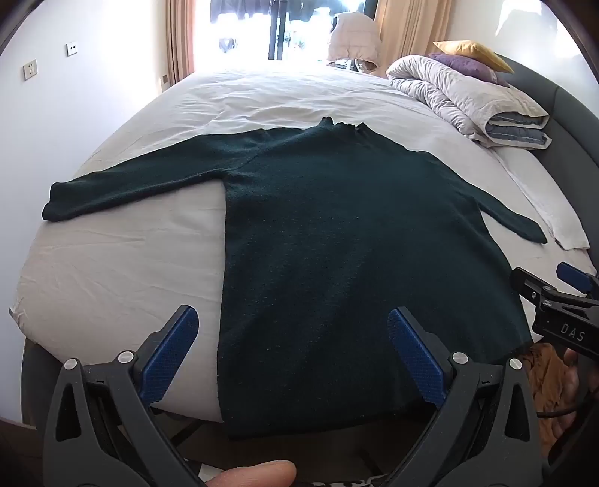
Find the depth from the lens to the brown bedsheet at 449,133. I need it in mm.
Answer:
Not in view.
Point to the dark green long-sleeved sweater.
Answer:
337,232
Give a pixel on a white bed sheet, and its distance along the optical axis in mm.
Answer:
112,269, 187 mm
